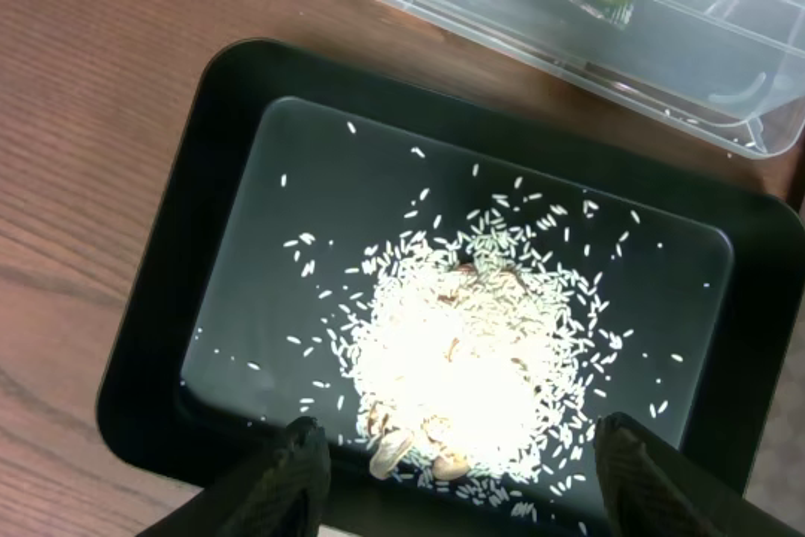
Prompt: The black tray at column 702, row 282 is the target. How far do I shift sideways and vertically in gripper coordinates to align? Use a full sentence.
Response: The gripper should go 12.3 cm to the right and 4.0 cm down.

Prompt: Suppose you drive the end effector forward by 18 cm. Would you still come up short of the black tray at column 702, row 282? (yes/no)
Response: no

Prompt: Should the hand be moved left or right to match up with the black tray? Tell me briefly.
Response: Right!

